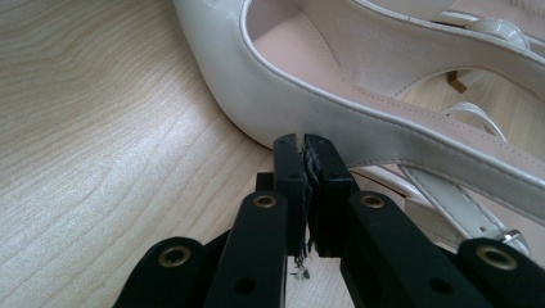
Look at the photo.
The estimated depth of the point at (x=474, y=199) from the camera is 0.08 m.
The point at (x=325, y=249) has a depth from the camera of 0.08 m.
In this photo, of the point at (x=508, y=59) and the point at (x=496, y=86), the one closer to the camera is the point at (x=508, y=59).
